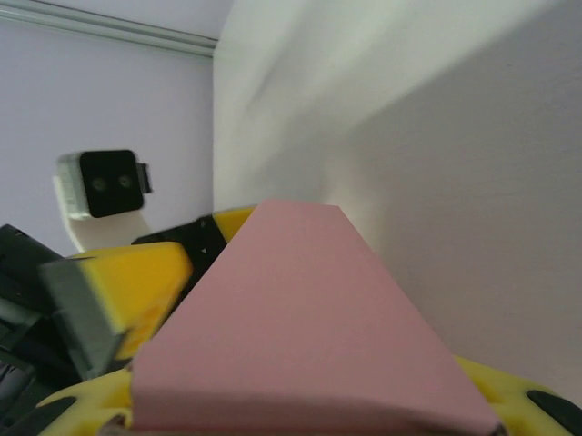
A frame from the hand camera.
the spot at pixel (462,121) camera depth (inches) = 5.9
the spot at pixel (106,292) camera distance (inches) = 5.1
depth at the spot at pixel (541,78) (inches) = 4.8
